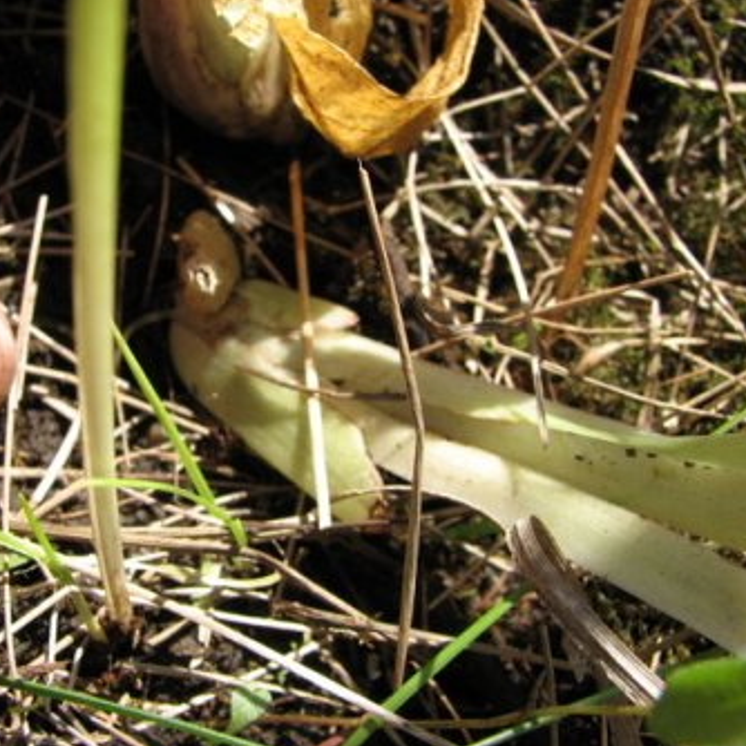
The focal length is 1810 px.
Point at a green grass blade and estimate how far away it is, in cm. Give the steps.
Location: (179, 445)
Opposite edges: (115, 329), (242, 546)
Apparent span = sqrt((242 - 115)^2 + (546 - 329)^2) = 251 px
Real span ≈ 2.3 cm
Distance from the camera = focal length * real span / apparent span = 1810 * 2.3 / 251 = 16.6 cm
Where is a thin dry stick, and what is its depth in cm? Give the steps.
Location: (416, 443)
Opposite edges: (358, 166), (403, 680)
Apparent span = sqrt((403 - 358)^2 + (680 - 166)^2) = 516 px
Real span ≈ 4.5 cm
Distance from the camera = focal length * real span / apparent span = 1810 * 4.5 / 516 = 15.8 cm
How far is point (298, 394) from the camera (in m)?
0.178
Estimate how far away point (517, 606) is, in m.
0.176
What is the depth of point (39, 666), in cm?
16.7
